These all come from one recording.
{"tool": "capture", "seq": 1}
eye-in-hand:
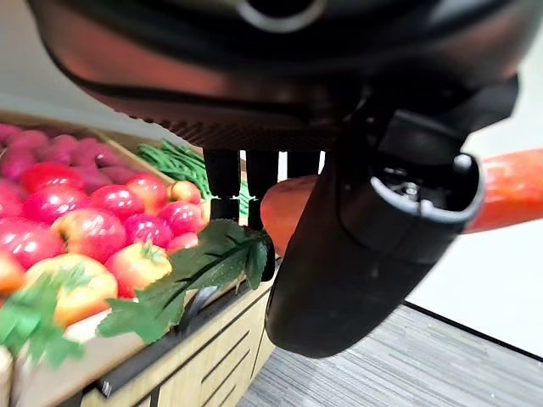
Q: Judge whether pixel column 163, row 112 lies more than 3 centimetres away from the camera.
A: Yes.
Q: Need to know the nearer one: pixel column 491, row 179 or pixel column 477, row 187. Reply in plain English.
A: Pixel column 477, row 187, I think.
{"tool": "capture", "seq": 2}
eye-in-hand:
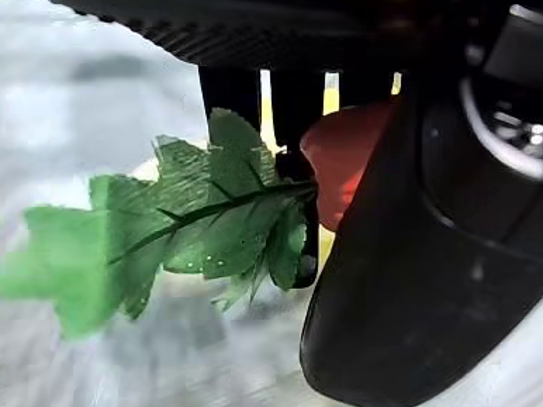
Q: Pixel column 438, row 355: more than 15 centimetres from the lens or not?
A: No.
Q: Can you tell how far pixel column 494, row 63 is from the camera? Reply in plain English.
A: About 5.2 centimetres.
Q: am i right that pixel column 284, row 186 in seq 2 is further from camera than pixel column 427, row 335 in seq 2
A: Yes.
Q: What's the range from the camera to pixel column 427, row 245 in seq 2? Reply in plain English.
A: The camera is 5.8 centimetres from pixel column 427, row 245 in seq 2.
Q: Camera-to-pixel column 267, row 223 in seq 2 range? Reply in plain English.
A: 11.7 centimetres.
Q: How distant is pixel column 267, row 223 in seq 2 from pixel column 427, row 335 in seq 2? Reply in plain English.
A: I get 5.9 centimetres.
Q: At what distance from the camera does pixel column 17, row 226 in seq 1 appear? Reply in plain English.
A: Close to 25.4 centimetres.
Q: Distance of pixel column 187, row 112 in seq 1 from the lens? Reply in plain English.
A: 6.2 centimetres.
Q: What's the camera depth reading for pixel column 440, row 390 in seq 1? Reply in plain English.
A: About 111.0 centimetres from the camera.
